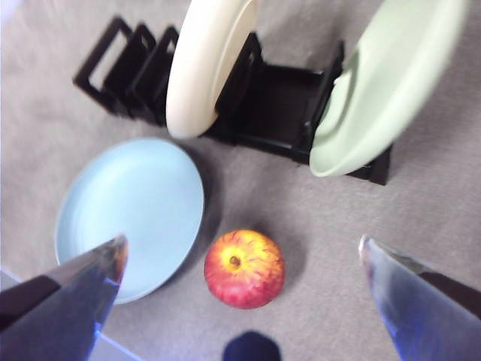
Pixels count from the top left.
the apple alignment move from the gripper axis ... Left by 0.0 in, down by 4.2 in.
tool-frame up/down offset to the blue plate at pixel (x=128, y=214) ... Down by 4.8 in.
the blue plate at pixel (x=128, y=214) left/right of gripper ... Left.
